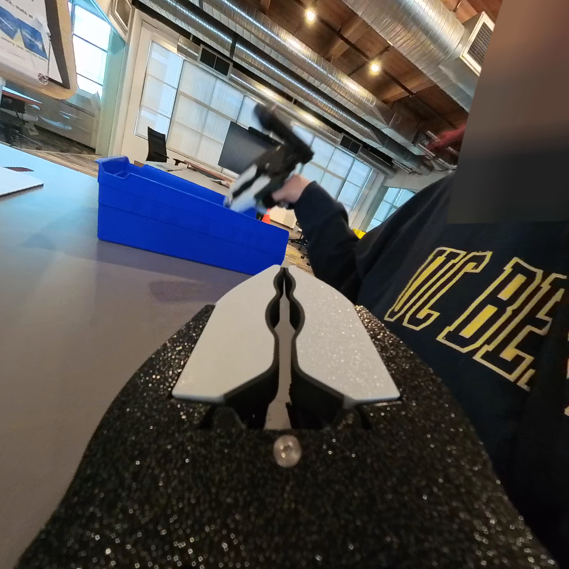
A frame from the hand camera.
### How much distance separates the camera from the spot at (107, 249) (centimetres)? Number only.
32.5

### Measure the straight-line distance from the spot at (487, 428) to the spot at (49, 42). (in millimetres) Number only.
729

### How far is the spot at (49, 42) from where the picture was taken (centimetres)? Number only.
37.9

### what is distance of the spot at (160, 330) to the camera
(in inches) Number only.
8.8

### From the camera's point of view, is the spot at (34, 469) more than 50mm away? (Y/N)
Y

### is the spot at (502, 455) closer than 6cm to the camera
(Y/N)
N

